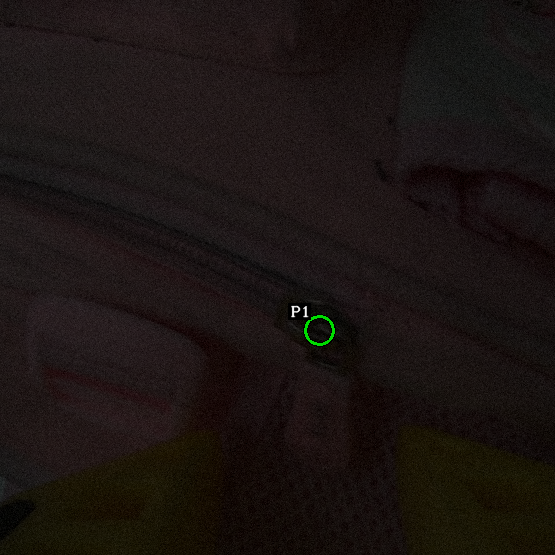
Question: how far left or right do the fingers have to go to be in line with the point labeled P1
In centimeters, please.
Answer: 0.2 cm to the right

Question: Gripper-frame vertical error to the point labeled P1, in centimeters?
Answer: 2.9 cm up

